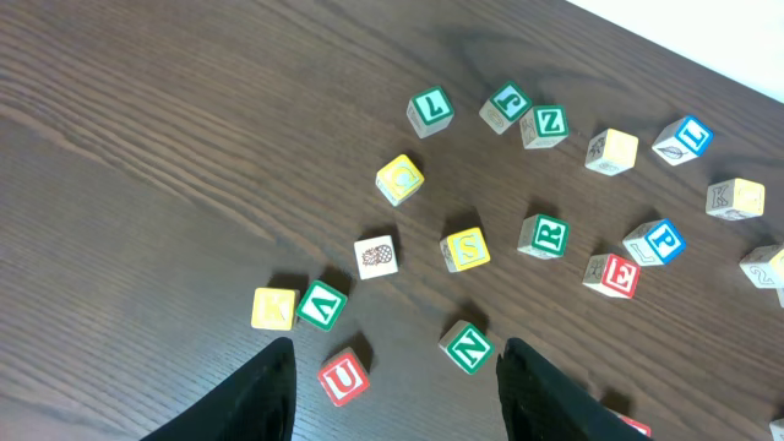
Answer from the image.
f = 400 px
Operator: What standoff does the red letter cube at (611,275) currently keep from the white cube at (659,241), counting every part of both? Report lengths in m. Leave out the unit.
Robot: 0.019
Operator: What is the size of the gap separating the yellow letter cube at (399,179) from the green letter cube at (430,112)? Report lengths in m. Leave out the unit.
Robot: 0.032
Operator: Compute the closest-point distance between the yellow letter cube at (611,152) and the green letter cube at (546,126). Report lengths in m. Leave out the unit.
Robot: 0.033
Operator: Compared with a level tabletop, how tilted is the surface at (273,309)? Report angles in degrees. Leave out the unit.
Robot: 1
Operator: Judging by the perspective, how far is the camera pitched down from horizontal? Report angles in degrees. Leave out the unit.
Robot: 79
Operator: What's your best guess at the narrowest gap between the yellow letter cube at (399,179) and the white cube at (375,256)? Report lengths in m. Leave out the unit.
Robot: 0.031
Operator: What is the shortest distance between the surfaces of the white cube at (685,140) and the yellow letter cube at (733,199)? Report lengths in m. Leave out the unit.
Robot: 0.035
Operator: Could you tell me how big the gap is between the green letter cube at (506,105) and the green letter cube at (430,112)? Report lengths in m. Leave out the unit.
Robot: 0.034
